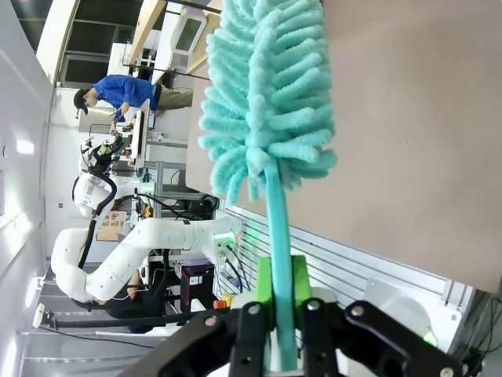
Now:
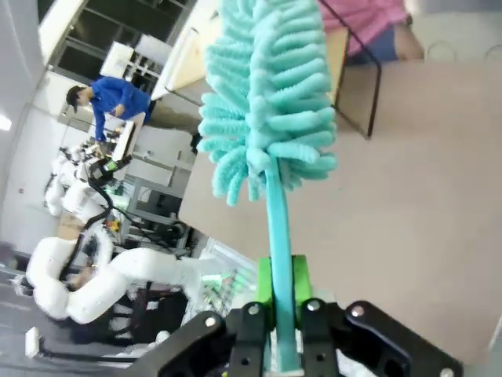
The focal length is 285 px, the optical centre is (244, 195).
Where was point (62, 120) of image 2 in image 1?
[83, 129]
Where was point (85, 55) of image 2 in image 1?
[88, 63]
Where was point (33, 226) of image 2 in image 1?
hidden
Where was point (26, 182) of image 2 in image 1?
[63, 196]
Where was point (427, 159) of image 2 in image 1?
[381, 51]
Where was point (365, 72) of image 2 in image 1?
out of view
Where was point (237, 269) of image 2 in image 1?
[246, 222]
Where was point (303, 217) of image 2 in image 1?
hidden
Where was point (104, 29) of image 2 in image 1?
[101, 34]
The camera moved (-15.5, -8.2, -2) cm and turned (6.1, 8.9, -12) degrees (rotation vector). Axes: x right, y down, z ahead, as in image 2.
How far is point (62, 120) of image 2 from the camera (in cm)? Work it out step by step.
Match in image 1: (83, 129)
Lens distortion: too large to triangulate
Estimated depth ≈ 493.9 cm
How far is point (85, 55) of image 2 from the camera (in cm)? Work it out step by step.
Match in image 1: (88, 63)
Lens distortion: too large to triangulate
Estimated depth ≈ 510.7 cm
